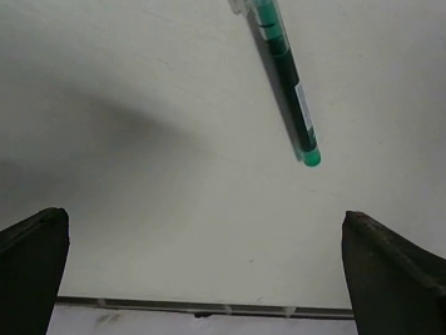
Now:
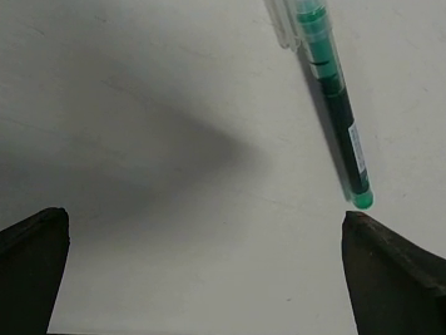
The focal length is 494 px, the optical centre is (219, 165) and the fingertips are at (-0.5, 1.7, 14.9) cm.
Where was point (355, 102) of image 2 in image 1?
[299, 63]
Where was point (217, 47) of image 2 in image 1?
[178, 12]
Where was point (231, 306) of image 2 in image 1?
[198, 267]
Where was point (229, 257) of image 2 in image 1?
[195, 216]
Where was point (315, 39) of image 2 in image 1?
[261, 3]
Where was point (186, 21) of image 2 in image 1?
out of view
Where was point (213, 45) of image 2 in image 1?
[175, 10]
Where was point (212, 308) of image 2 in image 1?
[181, 268]
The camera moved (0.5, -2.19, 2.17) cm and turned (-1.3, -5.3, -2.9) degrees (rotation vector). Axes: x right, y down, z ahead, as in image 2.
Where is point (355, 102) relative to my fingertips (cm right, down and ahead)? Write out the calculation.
Same point in image 1: (299, 63)
Lens distortion: small
Without the rotation = (299, 63) rotated by (1.3, 5.3, 2.9) degrees = (353, 55)
Shift in y = 55 - 102 = -47 px
Pixels from centre = 55 - 165 = -110 px
Depth = (focal length * move down - pixels from centre * move ahead) / shift = (494 * (-2.19) - (-110) * 2.17) / (-47) = (-1081.86 - (-238.7)) / (-47) = -843.16 / (-47) = 17.9 cm
Right of the camera = (x - centre x) * depth / focal length = (355 - 219) * 17.9 / 494 = 4.9 cm
Down from the camera = (y - centre y) * depth / focal length = (102 - 165) * 17.9 / 494 = -2.3 cm
Offset = (right, down, depth) - fingertips = (4.9, -2.3, 17.9) - (-0.5, 1.7, 14.9) = (5.4, -4.0, 3.0) cm
Is that point where the fingertips would close? no
